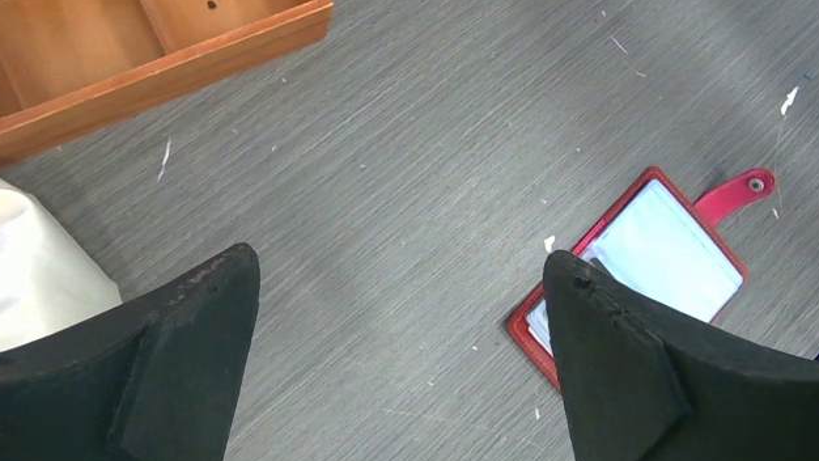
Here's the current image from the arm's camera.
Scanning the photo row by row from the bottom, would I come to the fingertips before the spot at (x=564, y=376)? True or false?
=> False.
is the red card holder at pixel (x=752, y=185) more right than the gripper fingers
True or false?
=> True.
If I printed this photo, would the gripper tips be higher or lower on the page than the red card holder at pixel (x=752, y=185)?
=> Lower.
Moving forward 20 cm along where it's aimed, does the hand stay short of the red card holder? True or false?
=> False.
